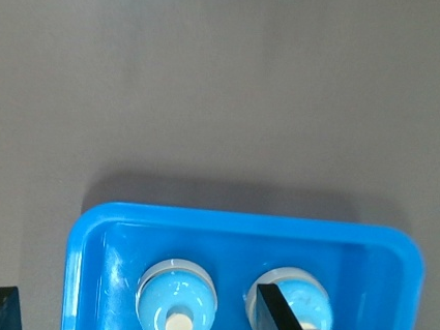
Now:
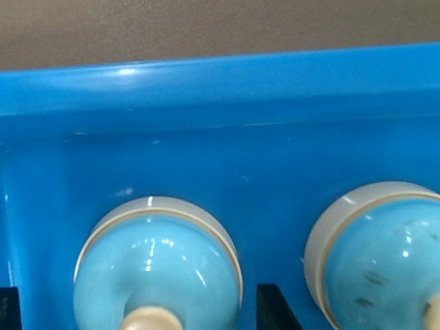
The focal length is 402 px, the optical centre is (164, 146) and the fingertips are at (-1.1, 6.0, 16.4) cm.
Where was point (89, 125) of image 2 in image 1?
[156, 224]
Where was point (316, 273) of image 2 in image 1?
[251, 305]
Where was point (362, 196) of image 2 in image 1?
[279, 272]
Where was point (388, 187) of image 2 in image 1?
[291, 271]
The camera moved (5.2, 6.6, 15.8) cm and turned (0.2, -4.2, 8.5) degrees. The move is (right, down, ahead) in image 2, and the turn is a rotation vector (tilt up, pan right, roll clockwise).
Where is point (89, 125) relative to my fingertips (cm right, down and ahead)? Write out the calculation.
Same point in image 1: (156, 224)
Lens distortion: small
With the camera's turn undone = (156, 224) rotated by (-0.2, 4.2, -8.5) degrees = (197, 224)
Disparity in x = 197 − 89 = 108 px
Pixels from centre = 197 − 164 = 33 px
Depth = (focal length × move right − pixels from centre × move ahead) / disparity = (402 × 5.2 − 33 × 15.8) / 108 = (2090.4 − 521.4) / 108 = 1569 / 108 = 14.5 cm
Right of the camera = (x − centre x) × depth / focal length = (89 − 164) × 14.5 / 402 = -2.7 cm
Down from the camera = (y − centre y) × depth / focal length = (125 − 146) × 14.5 / 402 = -0.8 cm
From the fingertips = (right, down, depth) − fingertips = (-2.7, -0.8, 14.5) − (-1.1, 6.0, 16.4) = (-1.6, -6.8, -1.9) cm
Would closing now pinch that exact spot? no
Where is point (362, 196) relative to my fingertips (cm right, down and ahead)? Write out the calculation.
Same point in image 1: (279, 272)
Lens distortion: small
With the camera's turn undone = (279, 272) rotated by (-0.2, 4.2, -8.5) degrees = (330, 256)
Disparity in y = 256 − 196 = 60 px
Pixels from centre = 256 − 146 = 110 px
Depth = (focal length × move down − pixels from centre × move ahead) / disparity = (402 × 6.6 − 110 × 15.8) / 60 = (2653.2 − 1738) / 60 = 915.2 / 60 = 15.3 cm
Right of the camera = (x − centre x) × depth / focal length = (362 − 164) × 15.3 / 402 = 7.5 cm
Down from the camera = (y − centre y) × depth / focal length = (196 − 146) × 15.3 / 402 = 1.9 cm
From the fingertips = (right, down, depth) − fingertips = (7.5, 1.9, 15.3) − (-1.1, 6.0, 16.4) = (8.6, -4.1, -1.1) cm
Would closing now pinch that exact spot? no
